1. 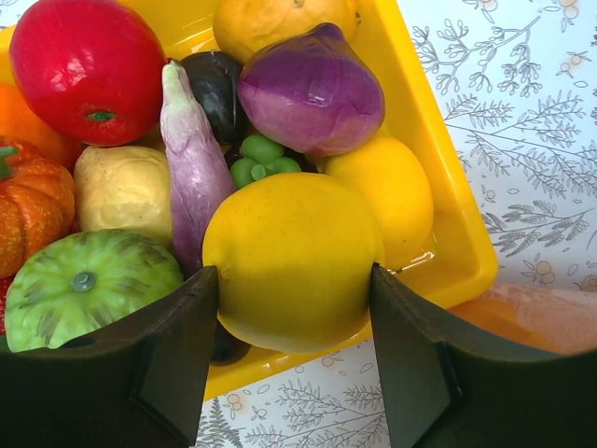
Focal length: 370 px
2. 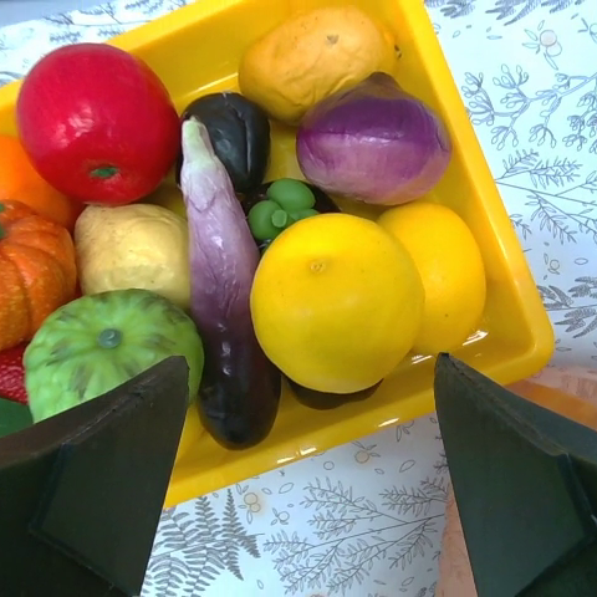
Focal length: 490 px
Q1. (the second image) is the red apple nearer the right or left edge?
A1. left

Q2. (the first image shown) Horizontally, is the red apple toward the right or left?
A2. left

